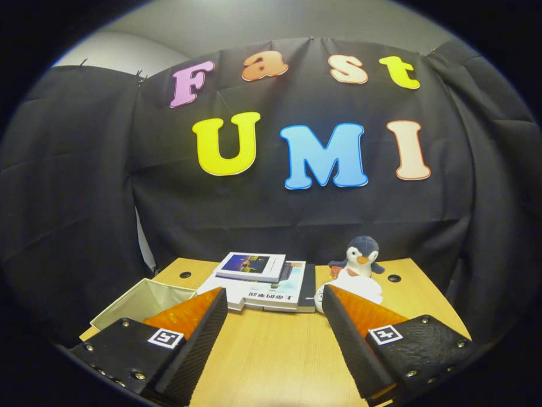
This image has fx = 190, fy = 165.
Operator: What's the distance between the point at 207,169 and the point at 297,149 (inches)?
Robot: 17.3 in
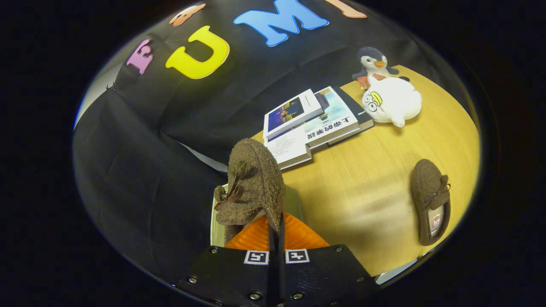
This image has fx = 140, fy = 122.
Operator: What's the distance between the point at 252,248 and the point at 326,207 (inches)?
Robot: 11.9 in
